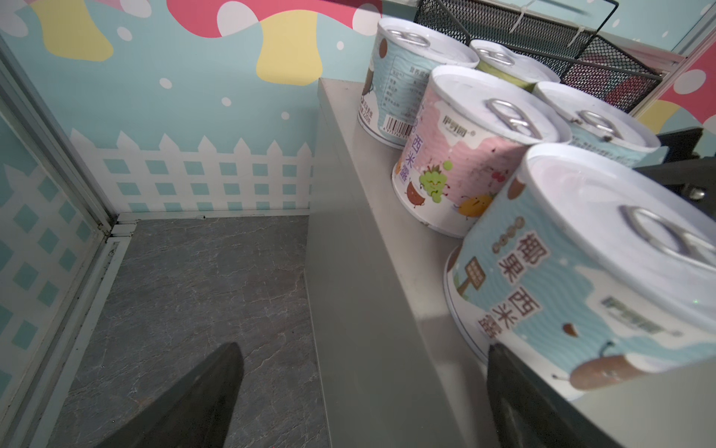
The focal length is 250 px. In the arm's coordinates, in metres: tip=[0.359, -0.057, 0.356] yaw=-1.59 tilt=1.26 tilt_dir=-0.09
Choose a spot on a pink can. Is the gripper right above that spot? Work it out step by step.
Pink can: pixel (465, 155)
Going straight down, the gripper lands: below the image
Offset right in the image ≈ 0.040 m
Offset up in the image ≈ 0.069 m
Image right, in the arm's axes = (cos(yaw), sin(yaw)) = (cos(-1.59), sin(-1.59)) = (-0.019, -1.000)
Image up, in the arm's axes = (-sin(yaw), cos(yaw)) = (1.000, -0.019)
Move = offset right · image right + offset up · image up = 0.040 · (-0.019, -1.000) + 0.069 · (1.000, -0.019) = (0.068, -0.041) m
Goal = tip + move = (0.359, -0.057) + (0.068, -0.041) = (0.427, -0.098) m
Length of the move = √(0.068² + (-0.041)²) = 0.079 m
Lined up (within 0.02 m)? 0.079 ≥ 0.02, so no
